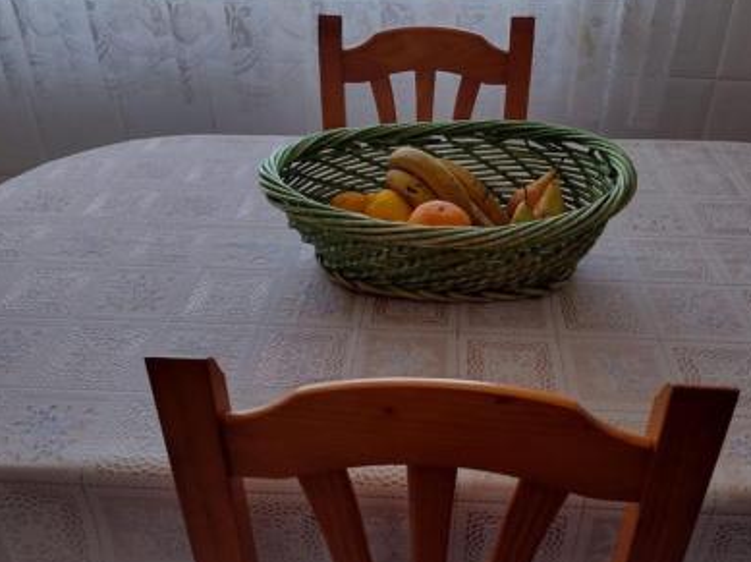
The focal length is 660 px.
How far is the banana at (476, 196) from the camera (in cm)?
77.7
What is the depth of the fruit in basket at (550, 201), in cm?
74.4
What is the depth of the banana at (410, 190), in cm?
75.9
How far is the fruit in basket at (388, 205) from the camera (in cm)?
74.3
